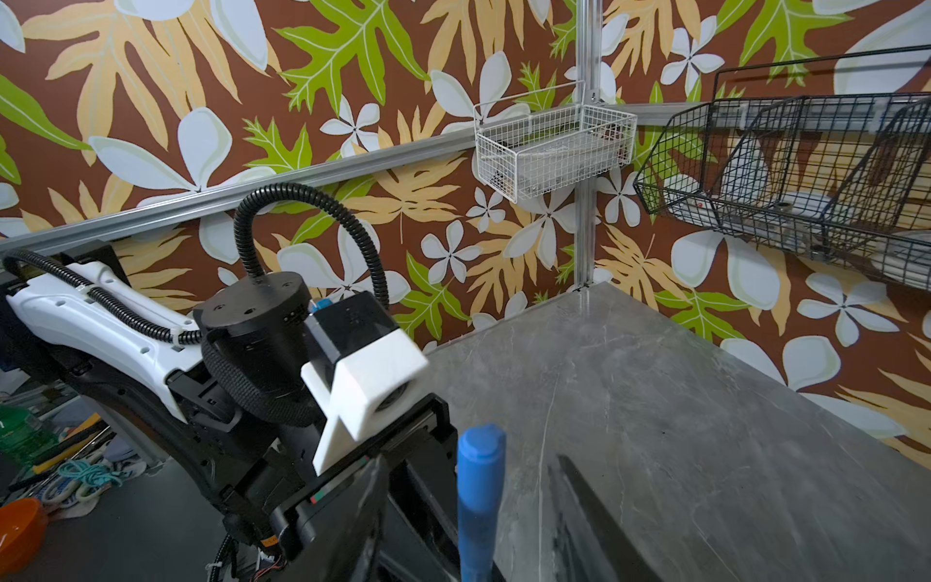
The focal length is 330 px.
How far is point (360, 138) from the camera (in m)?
0.57
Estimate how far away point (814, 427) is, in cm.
47.3
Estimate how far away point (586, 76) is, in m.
0.68
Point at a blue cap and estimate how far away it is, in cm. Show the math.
Pixel: (483, 443)
Edges: (458, 502), (500, 504)
Apparent span = √((500 - 458)² + (504 - 502)²) = 42 px
True span ≈ 1.2 cm
Distance from the camera = focal length · true span / apparent span = 330 · 1.2 / 42 = 9.4 cm
